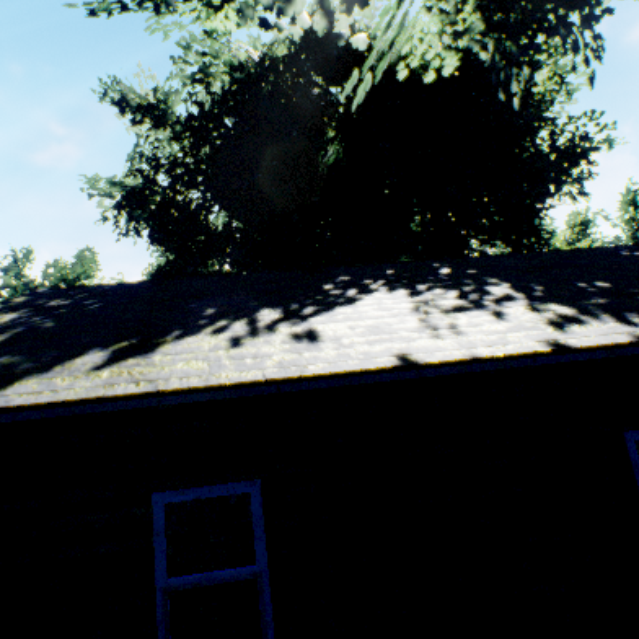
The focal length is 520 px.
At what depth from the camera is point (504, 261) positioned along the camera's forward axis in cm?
1087

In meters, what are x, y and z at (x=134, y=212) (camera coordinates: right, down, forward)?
(-9.71, -5.56, 26.01)

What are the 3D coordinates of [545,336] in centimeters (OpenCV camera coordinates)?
(205, 13, 512)

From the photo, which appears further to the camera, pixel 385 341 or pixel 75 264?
pixel 75 264

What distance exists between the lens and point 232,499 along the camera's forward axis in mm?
14794

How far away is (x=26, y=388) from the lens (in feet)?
13.4

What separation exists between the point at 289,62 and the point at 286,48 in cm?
133

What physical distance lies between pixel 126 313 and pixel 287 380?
371 centimetres

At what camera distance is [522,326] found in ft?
18.1

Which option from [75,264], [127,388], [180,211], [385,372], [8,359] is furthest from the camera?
[75,264]

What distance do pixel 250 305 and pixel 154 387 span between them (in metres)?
3.31

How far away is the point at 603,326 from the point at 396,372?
2306 mm

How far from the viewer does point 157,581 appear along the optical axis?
5.02 meters

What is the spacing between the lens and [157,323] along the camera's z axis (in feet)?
20.7

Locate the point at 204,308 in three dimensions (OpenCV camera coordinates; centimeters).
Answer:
(-160, -16, 715)

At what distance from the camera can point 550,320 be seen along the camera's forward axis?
5749mm

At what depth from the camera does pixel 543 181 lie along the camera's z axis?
68.7 ft

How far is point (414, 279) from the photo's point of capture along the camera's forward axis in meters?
9.00

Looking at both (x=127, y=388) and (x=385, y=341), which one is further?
(x=385, y=341)

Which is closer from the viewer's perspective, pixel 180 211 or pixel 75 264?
pixel 180 211

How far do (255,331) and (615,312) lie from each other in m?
3.88

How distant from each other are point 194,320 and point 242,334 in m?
1.11

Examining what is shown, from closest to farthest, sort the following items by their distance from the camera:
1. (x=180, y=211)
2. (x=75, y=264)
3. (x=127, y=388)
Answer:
(x=127, y=388) → (x=180, y=211) → (x=75, y=264)
